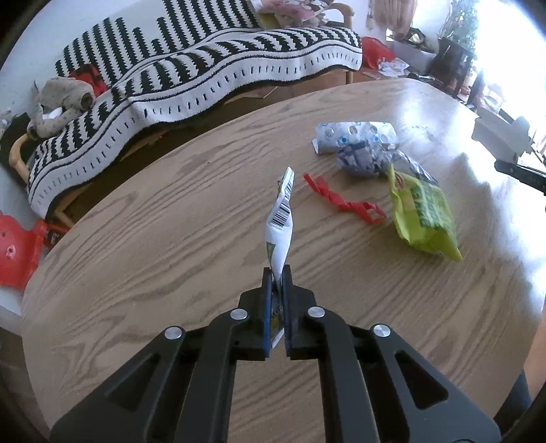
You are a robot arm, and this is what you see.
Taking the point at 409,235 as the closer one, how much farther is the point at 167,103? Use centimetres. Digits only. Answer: 42.2
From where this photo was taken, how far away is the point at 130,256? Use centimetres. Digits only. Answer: 18.6
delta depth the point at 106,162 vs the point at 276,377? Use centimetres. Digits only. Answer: 41.8
